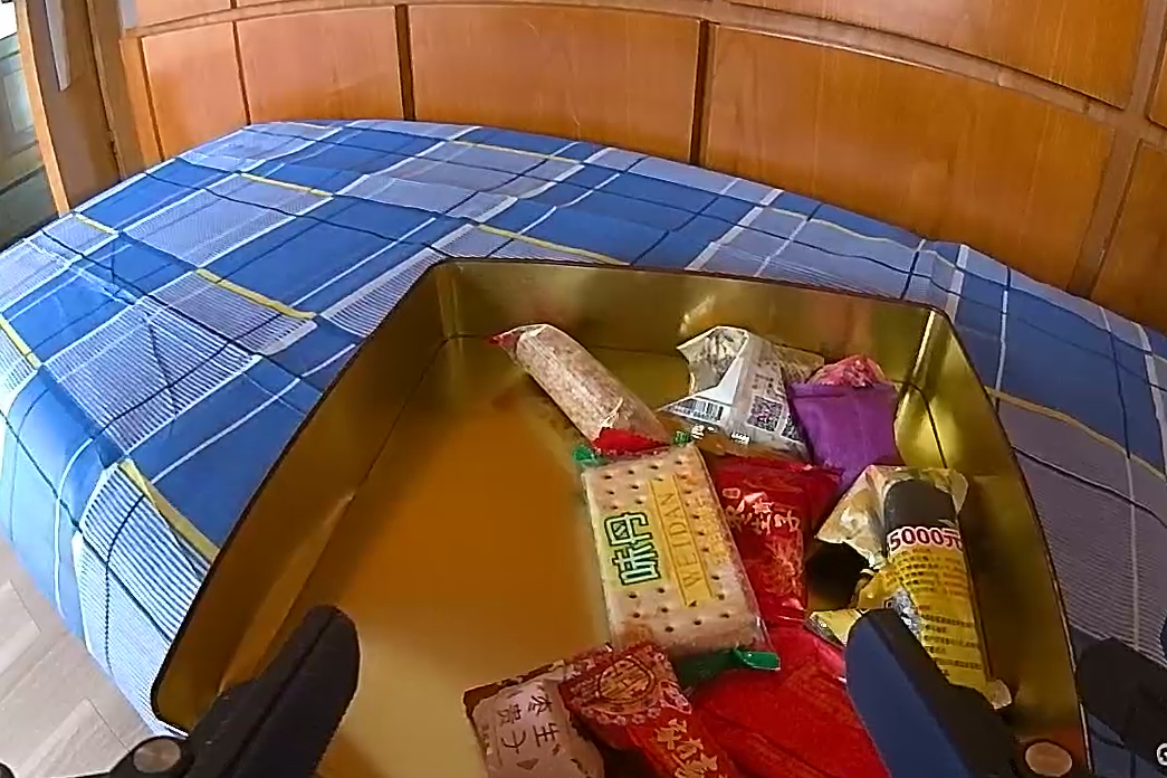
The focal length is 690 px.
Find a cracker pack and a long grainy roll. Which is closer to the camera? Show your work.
Cracker pack: at (671, 553), depth ≈ 23.9 cm
Long grainy roll: at (584, 381), depth ≈ 30.2 cm
Compare the depths: 23.9 < 30.2
Closer: cracker pack
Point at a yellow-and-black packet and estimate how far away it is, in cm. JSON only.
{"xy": [922, 587], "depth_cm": 20.9}
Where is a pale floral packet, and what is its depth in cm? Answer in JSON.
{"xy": [544, 753], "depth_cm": 17.3}
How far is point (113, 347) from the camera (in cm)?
38.2
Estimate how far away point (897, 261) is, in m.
0.464
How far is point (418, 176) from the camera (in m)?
0.592
